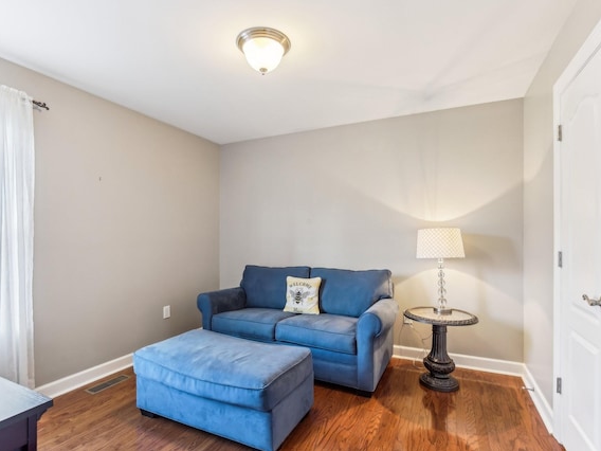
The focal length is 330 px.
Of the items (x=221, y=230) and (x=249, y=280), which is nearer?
(x=249, y=280)

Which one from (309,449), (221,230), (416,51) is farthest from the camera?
(221,230)

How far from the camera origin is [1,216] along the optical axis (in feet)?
7.10

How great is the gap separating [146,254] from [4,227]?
1226 millimetres

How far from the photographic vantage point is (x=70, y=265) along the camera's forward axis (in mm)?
2619

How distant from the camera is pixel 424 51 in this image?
219 centimetres

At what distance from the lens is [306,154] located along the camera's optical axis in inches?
151

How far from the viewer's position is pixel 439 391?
2.59 m

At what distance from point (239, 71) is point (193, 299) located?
2.60 meters

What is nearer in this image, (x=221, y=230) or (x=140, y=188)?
(x=140, y=188)

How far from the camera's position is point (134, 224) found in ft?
10.4

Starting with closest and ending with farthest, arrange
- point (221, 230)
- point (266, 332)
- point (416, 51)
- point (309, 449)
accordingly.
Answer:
point (309, 449) → point (416, 51) → point (266, 332) → point (221, 230)

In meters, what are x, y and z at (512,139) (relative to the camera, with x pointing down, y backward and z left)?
(-0.78, -2.95, -1.91)

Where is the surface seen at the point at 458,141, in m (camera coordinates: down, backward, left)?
(-0.81, -3.14, -1.51)

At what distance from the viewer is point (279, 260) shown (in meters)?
3.95

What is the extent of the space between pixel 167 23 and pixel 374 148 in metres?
2.26

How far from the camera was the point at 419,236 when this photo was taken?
282cm

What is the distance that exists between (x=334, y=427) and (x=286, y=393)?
19.4 inches

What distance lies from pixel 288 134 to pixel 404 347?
270 centimetres

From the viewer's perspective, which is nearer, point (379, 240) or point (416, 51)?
point (416, 51)

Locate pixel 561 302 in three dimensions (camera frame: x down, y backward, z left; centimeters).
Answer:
(45, -191, -152)

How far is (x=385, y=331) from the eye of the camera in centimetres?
270

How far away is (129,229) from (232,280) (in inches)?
59.6
